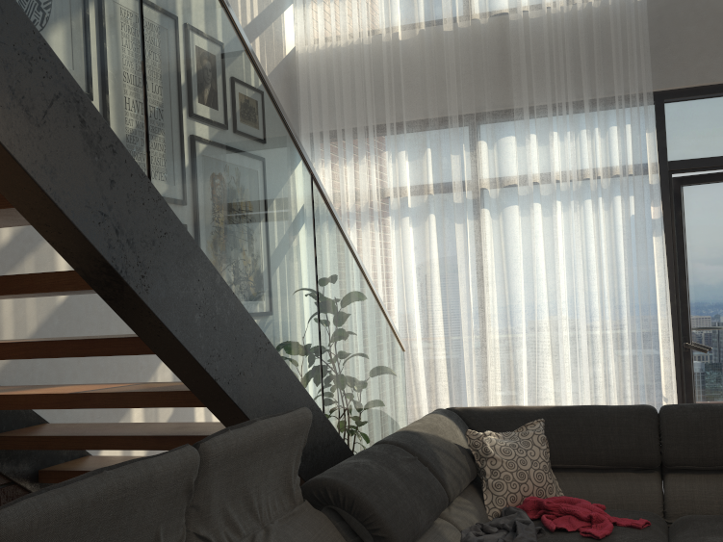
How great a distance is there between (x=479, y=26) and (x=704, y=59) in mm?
1403

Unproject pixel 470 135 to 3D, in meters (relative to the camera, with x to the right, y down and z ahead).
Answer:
(0.70, -0.87, 5.45)

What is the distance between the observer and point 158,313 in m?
2.04

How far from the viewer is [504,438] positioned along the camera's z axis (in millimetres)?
3589

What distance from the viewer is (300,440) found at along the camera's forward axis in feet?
7.98

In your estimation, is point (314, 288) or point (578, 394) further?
point (578, 394)

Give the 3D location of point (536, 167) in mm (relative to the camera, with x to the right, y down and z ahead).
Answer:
(1121, -664, 5444)

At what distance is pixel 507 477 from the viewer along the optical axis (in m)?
3.41

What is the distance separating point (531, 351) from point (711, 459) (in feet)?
6.38

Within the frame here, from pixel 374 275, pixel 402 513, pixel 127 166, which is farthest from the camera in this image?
pixel 374 275

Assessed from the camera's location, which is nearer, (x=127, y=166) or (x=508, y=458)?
(x=127, y=166)

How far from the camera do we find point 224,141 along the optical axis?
2.50m

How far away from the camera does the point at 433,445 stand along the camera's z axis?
10.8ft

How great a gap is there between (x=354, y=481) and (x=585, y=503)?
3.66 feet

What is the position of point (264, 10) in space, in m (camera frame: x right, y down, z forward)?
(-0.63, -1.69, 5.59)

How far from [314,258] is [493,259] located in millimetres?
2510

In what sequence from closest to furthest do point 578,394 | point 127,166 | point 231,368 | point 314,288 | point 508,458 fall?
1. point 127,166
2. point 231,368
3. point 314,288
4. point 508,458
5. point 578,394

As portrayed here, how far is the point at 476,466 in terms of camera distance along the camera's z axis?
349cm

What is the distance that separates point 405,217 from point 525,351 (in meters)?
1.20

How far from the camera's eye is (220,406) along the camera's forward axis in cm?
240

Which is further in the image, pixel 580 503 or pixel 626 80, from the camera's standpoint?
pixel 626 80

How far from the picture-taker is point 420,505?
8.97 ft

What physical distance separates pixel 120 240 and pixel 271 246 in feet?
2.86
